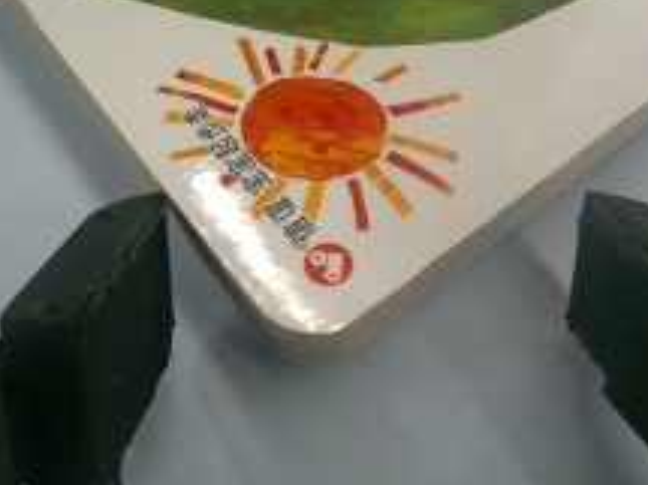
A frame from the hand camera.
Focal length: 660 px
> Depth reading at the spot at <534, 335>?
That's 10.8 centimeters.
> Estimate how far from the lens the spot at <251, 173> is.
The spot at <251, 173> sits about 9.5 centimeters away.
> How far does the camera sit from the spot at <191, 176>?
Looks like 9.6 centimeters.
> What's the 3D distance the spot at <152, 179> to the spot at <191, 176>?
0.7 centimeters
> What's the straight distance from the spot at <251, 173> over to the spot at <161, 269>?
It comes to 2.1 centimeters.
> From where this photo was taken, how far away is the spot at <622, 185>?
Depth: 11.1 centimeters.
> Please tell me the depth of the spot at <161, 269> as seen from the camera.
I'd say 8.3 centimeters.
